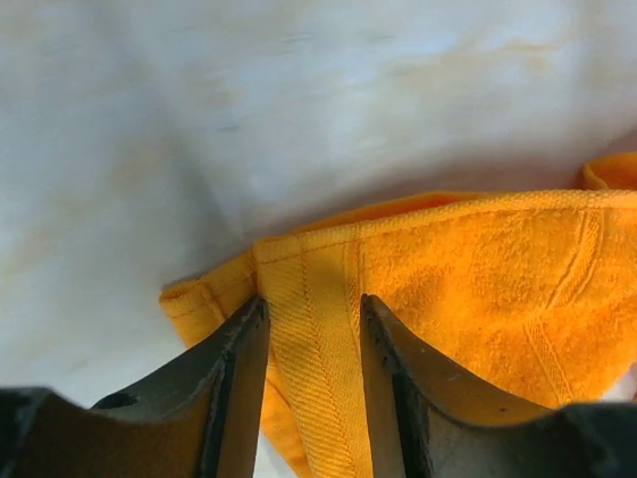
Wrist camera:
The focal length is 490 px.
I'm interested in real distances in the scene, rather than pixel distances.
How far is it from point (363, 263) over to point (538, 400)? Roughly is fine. 9cm
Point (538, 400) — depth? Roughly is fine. 18cm
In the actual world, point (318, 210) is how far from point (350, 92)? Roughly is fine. 3cm
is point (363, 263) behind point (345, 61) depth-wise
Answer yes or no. Yes
